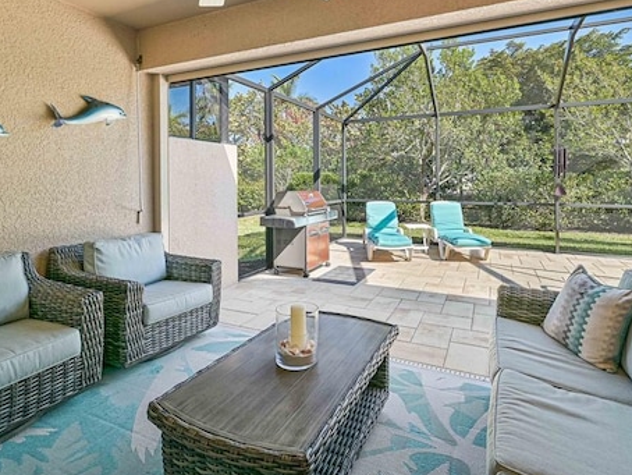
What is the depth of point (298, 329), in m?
1.791
